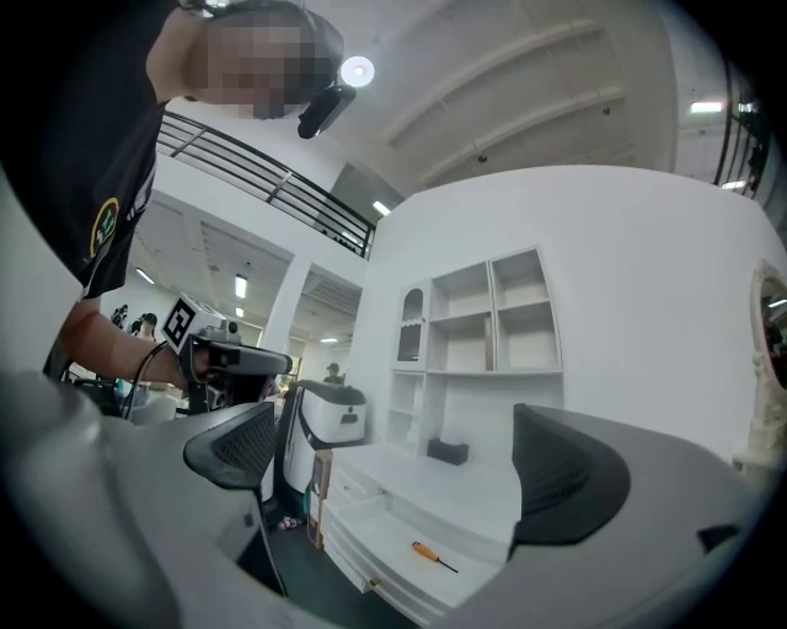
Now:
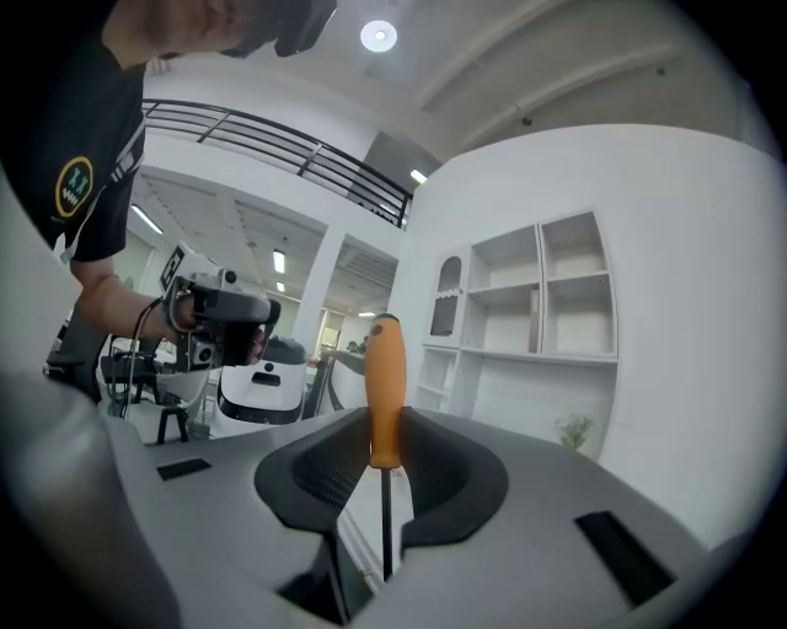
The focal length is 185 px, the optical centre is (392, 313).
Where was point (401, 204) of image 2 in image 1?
[364, 235]
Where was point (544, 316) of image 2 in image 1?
[496, 339]
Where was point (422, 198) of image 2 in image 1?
[385, 231]
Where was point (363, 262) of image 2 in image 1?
[326, 289]
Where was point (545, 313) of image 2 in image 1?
[497, 337]
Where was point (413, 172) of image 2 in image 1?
[376, 203]
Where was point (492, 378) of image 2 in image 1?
[456, 396]
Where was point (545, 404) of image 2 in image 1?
[506, 413]
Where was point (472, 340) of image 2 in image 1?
[436, 363]
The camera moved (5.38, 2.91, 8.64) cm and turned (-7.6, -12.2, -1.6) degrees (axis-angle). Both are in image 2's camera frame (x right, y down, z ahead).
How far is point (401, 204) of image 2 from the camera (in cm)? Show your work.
In image 1: (364, 235)
Lens distortion: too large to triangulate
Depth ≈ 253.0 cm
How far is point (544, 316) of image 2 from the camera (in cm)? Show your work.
In image 1: (496, 339)
Lens distortion: too large to triangulate
Depth ≈ 62.6 cm
